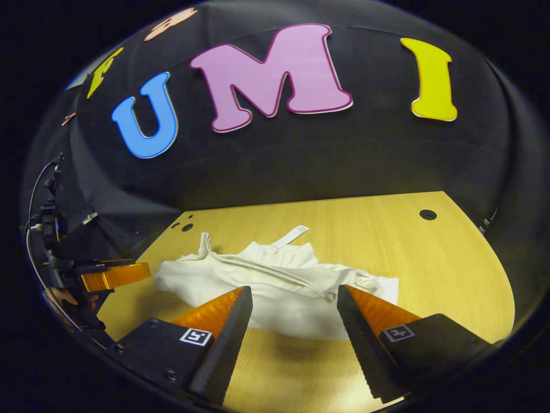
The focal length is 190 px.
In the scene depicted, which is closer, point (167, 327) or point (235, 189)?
point (167, 327)

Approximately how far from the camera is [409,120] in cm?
33.4

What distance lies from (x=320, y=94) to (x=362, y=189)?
0.356m

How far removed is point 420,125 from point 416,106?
2.56 inches

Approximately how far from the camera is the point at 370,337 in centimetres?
6.2

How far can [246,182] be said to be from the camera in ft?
1.929

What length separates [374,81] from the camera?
28.6cm

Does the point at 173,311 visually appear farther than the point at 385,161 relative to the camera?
No

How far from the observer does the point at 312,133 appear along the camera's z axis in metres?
0.427

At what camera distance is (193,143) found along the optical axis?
48.6 centimetres

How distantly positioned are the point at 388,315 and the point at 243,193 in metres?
0.594

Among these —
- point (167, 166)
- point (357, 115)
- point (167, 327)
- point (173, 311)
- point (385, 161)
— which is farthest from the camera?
point (167, 166)

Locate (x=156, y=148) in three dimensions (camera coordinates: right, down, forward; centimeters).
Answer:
(-39.4, -21.6, 48.7)

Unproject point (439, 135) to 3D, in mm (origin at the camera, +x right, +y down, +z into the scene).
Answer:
(467, -242, 336)

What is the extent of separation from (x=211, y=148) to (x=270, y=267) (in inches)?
15.75

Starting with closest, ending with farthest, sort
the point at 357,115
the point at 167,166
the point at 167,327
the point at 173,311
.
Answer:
the point at 167,327, the point at 173,311, the point at 357,115, the point at 167,166

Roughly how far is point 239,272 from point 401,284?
348mm

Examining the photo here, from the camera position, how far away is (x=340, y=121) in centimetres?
38.8

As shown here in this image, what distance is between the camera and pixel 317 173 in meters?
0.527

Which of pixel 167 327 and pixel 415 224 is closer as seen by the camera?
pixel 167 327

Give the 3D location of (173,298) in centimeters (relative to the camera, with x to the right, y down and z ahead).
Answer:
(-25.8, 25.2, 35.2)

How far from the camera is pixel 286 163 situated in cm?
51.1

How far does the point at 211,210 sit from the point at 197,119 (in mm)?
458
